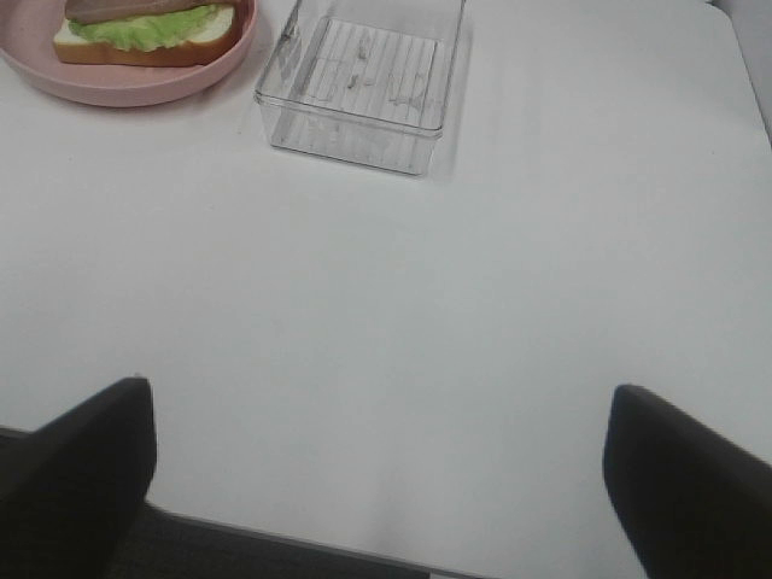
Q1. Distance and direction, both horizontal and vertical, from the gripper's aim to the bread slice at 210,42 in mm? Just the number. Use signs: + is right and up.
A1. (-128, 67)

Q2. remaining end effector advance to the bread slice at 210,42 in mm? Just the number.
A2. 405

